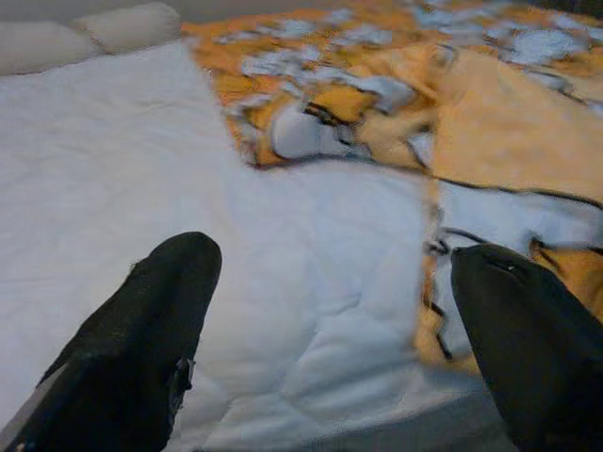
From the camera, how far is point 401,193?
451 mm

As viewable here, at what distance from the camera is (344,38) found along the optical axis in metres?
0.953

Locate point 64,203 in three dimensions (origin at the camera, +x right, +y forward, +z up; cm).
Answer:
(-32.8, 51.5, 3.2)

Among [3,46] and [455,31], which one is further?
[3,46]

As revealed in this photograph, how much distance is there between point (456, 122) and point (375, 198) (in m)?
0.132

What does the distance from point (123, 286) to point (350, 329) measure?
1.020 ft

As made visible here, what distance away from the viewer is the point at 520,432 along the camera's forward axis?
7.2cm

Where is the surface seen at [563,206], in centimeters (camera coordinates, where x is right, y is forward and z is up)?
(25.9, 38.3, 2.1)

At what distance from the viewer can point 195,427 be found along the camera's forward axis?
0.334 m

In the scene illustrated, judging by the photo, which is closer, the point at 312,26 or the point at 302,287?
the point at 302,287

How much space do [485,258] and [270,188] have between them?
1.364 ft

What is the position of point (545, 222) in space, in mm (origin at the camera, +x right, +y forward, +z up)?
(239, 380, 4)

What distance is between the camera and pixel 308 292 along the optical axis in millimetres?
374

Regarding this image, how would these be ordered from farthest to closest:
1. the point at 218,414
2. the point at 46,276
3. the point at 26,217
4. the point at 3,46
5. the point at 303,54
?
the point at 3,46 → the point at 303,54 → the point at 26,217 → the point at 46,276 → the point at 218,414

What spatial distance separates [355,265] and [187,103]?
0.540 metres

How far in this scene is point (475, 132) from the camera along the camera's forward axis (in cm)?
44.1

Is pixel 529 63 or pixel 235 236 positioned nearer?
pixel 235 236

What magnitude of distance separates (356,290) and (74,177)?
46.3 cm

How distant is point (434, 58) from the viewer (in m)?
0.499

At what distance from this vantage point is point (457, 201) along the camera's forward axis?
0.405 m

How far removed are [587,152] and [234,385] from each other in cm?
42.3

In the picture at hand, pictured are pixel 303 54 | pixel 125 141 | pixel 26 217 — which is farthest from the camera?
pixel 303 54

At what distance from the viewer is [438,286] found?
35.9 cm
